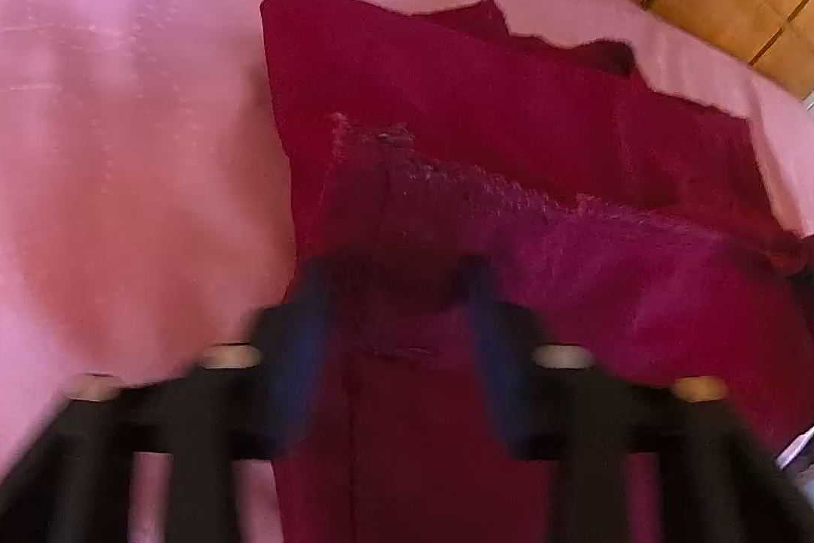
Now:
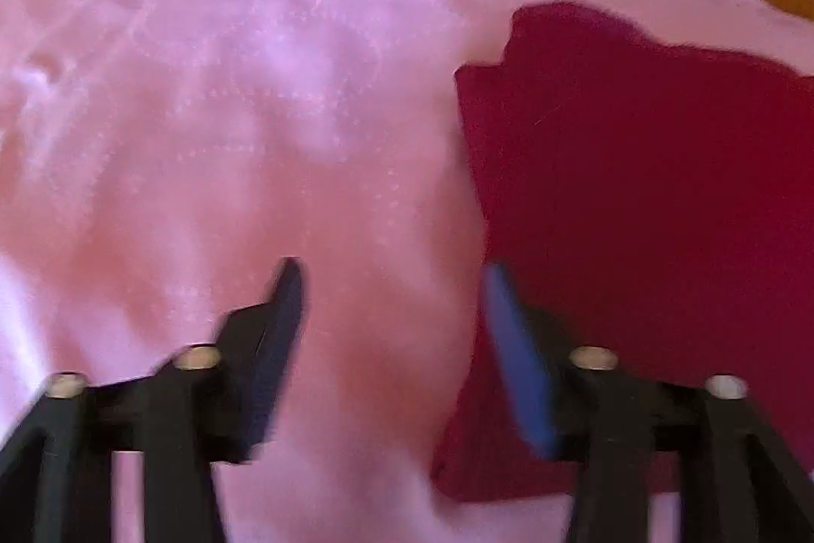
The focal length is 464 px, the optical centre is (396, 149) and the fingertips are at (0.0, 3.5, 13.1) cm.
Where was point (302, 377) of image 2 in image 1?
[124, 332]
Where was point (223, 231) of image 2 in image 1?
[25, 180]
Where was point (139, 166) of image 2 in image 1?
out of view
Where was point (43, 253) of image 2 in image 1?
out of view
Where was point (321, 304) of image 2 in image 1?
[131, 254]
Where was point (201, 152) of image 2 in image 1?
out of view
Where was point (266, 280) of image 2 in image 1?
[72, 231]
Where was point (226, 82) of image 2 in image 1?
[24, 15]
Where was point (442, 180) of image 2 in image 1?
[240, 119]
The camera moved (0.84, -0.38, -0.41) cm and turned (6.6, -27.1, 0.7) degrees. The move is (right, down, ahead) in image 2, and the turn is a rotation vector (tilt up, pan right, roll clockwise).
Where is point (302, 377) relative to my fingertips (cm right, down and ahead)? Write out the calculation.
Match in image 1: (124, 332)
Lens distortion: too large to triangulate
Estimated depth ≈ 15.4 cm
Right of the camera ≈ -3.5 cm
Down from the camera ≈ 8.4 cm
From the fingertips = (right, down, depth) - fingertips = (-3.5, 8.4, 15.4) - (0.0, 3.5, 13.1) = (-3.5, 4.9, 2.3) cm
If I closed now, would that point be between the fingertips? no
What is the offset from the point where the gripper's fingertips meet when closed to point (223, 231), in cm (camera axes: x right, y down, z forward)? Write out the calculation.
Match in image 1: (25, 180)
Lens distortion: too large to triangulate
Estimated depth ≈ 19.9 cm
Right of the camera ≈ -7.9 cm
Down from the camera ≈ 3.7 cm
From the fingertips = (right, down, depth) - fingertips = (-7.9, 3.7, 19.9) - (0.0, 3.5, 13.1) = (-7.9, 0.2, 6.8) cm
If I closed now, would that point be between the fingertips? no
